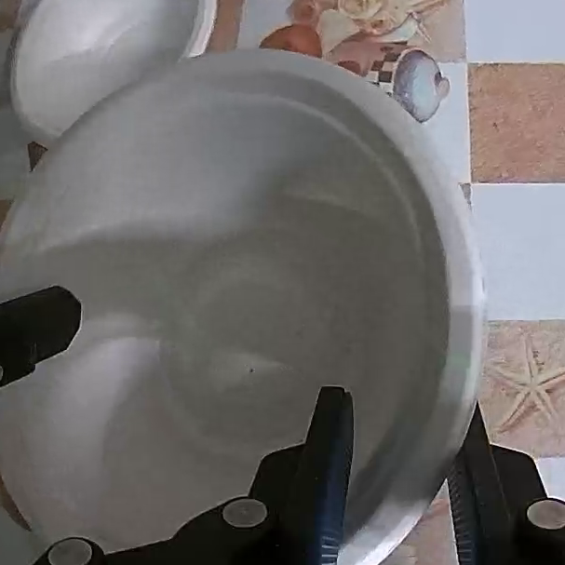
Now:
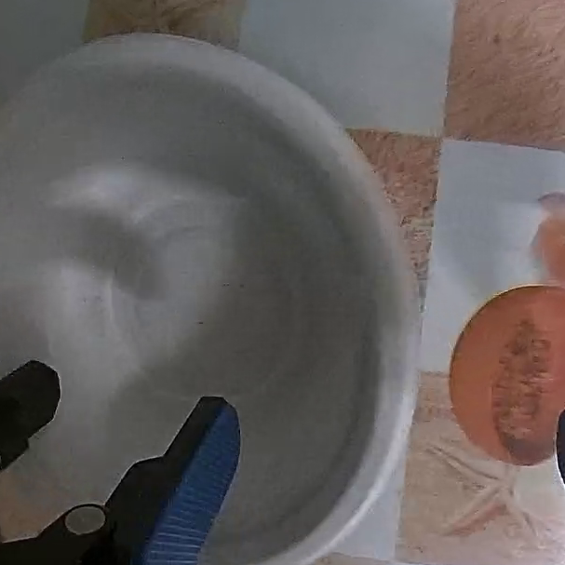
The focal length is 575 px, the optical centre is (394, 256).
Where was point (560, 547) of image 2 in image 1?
hidden
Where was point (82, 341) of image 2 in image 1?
[71, 90]
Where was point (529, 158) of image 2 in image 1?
out of view
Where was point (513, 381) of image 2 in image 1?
hidden
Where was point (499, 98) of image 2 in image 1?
out of view
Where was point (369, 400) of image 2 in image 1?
[191, 31]
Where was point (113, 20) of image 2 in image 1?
out of view
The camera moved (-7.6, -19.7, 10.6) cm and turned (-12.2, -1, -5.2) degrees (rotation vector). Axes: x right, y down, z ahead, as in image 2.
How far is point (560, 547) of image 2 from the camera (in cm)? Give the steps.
In image 1: hidden, so can't triangulate
Estimated depth ≈ 15.6 cm
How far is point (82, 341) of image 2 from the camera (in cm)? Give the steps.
In image 1: (71, 90)
Lens distortion: too large to triangulate
Estimated depth ≈ 15.4 cm
